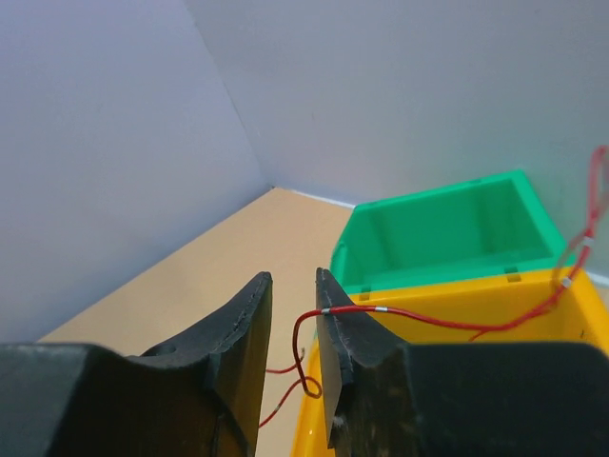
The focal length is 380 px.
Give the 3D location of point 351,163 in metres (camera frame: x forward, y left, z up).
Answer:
(0.473, -0.057, 0.085)

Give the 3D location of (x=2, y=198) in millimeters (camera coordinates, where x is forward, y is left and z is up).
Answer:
(505, 414, 44)

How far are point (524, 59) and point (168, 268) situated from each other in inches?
19.81

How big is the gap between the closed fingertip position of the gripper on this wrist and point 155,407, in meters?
0.10

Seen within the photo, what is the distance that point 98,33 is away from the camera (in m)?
0.53

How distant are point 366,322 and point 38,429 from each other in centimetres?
7.2

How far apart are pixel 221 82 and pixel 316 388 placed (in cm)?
54.8

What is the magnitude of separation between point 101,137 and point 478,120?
51.3 cm

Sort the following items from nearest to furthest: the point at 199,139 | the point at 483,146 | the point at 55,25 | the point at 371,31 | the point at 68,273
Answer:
the point at 483,146, the point at 371,31, the point at 55,25, the point at 68,273, the point at 199,139

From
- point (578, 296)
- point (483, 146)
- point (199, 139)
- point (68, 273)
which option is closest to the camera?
point (578, 296)

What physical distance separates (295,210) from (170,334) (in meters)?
0.25

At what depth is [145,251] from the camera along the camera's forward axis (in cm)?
62.6

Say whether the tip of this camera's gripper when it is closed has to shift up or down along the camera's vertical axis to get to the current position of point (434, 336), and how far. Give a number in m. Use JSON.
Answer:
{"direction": "down", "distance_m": 0.049}

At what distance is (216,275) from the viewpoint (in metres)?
0.49

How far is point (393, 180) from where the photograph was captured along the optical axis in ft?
1.41

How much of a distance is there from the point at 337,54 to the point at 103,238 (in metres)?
0.45

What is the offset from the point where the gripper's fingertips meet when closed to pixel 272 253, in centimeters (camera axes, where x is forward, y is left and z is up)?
(34.2, 3.9, -1.1)

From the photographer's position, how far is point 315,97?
45.6 cm

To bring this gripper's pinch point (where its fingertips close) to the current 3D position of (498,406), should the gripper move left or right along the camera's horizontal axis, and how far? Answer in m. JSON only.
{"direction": "right", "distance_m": 0.021}

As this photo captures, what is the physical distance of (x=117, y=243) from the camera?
1.967ft

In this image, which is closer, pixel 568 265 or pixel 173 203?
pixel 568 265

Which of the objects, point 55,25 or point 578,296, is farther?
point 55,25

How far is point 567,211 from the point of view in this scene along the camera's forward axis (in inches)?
11.23

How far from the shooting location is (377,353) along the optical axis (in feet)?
0.23

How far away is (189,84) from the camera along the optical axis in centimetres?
60.9

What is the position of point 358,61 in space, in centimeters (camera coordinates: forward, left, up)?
(36.7, -5.1, 16.6)

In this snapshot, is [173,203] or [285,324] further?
[173,203]
